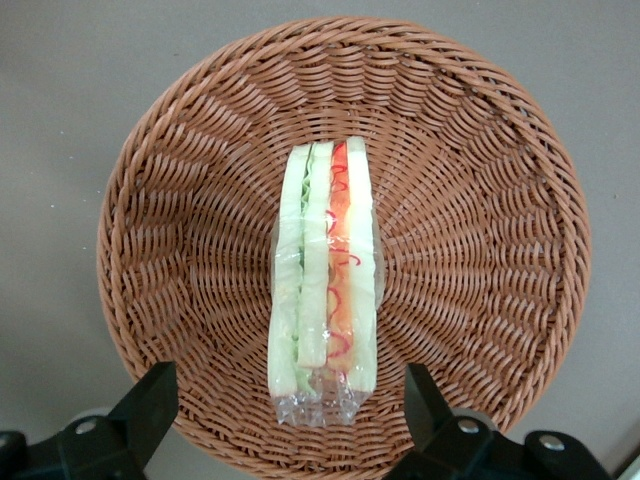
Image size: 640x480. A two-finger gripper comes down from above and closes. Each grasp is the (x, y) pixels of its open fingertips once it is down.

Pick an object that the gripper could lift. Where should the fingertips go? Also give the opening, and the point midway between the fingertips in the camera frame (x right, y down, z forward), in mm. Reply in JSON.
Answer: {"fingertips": [[257, 333], [394, 312]], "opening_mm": 65, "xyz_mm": [1, 37, 184]}

